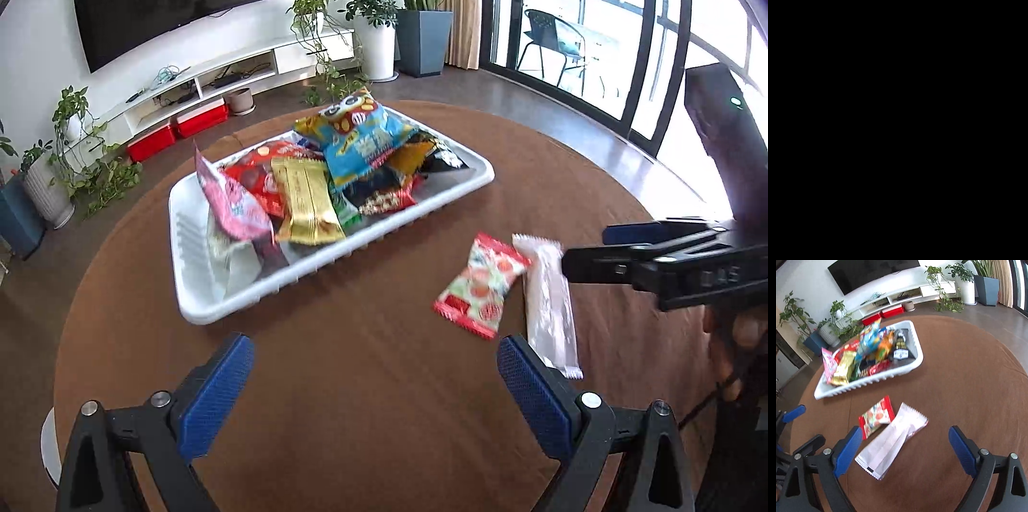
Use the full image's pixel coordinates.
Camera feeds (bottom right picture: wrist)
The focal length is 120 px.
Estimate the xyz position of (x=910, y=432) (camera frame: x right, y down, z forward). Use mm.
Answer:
(11, 59, 144)

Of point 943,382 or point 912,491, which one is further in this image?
point 943,382

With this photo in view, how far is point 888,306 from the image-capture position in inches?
61.98

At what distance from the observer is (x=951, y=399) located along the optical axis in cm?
15.9

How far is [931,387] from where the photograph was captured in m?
0.182

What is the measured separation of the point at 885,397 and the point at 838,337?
7.843 feet

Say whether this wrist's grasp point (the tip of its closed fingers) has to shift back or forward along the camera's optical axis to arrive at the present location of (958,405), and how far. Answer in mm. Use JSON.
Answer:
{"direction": "forward", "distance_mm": 24}

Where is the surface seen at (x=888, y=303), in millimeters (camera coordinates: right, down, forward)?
(-234, -1402, 1641)

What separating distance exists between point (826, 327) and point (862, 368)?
7.389ft

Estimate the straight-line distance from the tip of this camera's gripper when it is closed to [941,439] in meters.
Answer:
0.051

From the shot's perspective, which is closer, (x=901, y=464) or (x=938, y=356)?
(x=901, y=464)

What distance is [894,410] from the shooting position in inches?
7.12

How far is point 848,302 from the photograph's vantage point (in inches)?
63.64

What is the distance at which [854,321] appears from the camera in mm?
1694

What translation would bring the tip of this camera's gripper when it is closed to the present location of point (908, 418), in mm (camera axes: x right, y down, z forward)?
(5, -3, 28)

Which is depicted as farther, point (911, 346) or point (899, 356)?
point (911, 346)

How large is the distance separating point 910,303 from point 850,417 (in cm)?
199.1

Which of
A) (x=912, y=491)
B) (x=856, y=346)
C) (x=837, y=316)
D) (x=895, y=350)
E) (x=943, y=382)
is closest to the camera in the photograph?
(x=912, y=491)

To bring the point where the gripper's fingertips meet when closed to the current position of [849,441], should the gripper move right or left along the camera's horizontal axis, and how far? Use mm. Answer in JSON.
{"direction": "left", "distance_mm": 46}

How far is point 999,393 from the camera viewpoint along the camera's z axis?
134mm

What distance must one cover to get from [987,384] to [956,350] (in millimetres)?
93

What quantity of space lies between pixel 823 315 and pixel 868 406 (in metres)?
2.529

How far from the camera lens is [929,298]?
5.315 ft

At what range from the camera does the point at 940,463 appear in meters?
0.114

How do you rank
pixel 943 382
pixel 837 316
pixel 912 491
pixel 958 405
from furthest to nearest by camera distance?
1. pixel 837 316
2. pixel 943 382
3. pixel 958 405
4. pixel 912 491

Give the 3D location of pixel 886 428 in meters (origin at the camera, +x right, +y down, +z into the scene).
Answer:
(-0.020, 0.056, 0.148)

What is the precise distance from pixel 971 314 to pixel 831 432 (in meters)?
1.792
